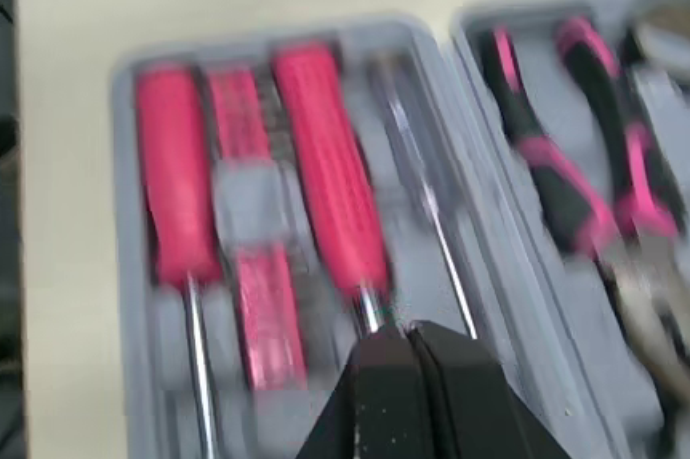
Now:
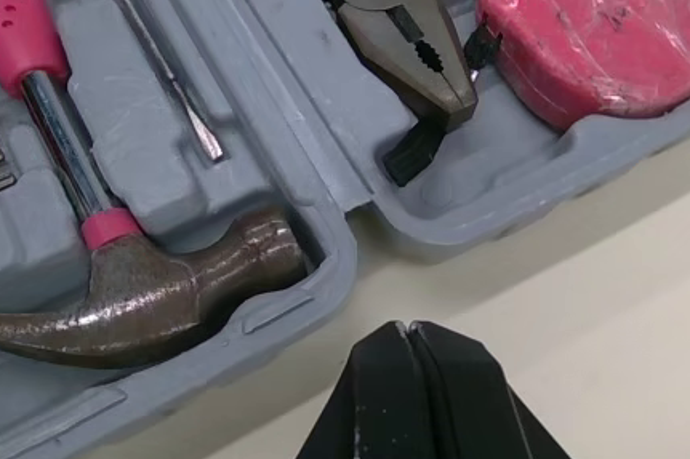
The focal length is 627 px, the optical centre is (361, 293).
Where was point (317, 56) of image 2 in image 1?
[592, 330]
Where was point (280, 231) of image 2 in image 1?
out of view
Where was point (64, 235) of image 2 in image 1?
hidden
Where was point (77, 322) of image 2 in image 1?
out of view
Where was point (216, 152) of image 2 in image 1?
hidden
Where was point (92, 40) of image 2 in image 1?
[416, 269]
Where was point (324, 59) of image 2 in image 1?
[597, 334]
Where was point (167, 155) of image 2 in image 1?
hidden
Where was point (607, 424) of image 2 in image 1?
out of view
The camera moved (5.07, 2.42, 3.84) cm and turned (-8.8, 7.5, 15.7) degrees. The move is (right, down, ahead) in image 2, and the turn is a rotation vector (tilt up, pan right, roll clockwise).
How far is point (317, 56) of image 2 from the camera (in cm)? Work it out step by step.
Match in image 1: (592, 330)
Lens distortion: small
With the camera's turn undone = (592, 330) rotated by (8.8, -7.5, -15.7) degrees = (494, 184)
Shift in x = 494 − 317 = 177 px
Pixels from centre = 494 − 361 = 133 px
Depth = (focal length × move right − pixels from centre × move ahead) ÷ shift = (627 × 5.07 − 133 × 3.84) ÷ 177 = (3178.89 − 510.72) ÷ 177 = 2668.17 ÷ 177 = 15.1 cm
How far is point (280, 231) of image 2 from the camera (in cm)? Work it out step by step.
Match in image 1: out of view, so can't triangulate
Depth ≈ 13.4 cm
